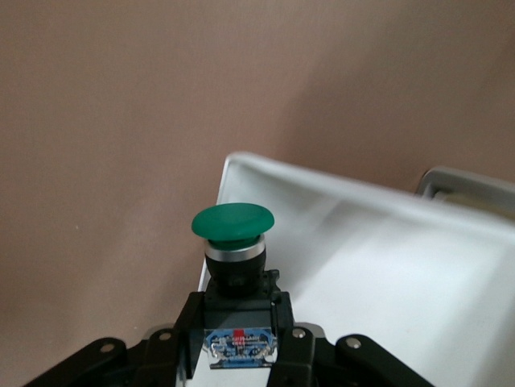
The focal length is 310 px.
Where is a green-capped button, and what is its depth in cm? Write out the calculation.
Location: (233, 226)
Edges: (191, 226), (272, 226)
Size in pixels = 272 - 191 = 81 px
Real size ~ 3.6 cm
Depth = focal length * real size / size in pixels = 310 * 3.6 / 81 = 13.8 cm
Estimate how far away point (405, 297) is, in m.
0.256
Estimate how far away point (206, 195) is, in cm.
25.7
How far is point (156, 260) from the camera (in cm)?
27.3
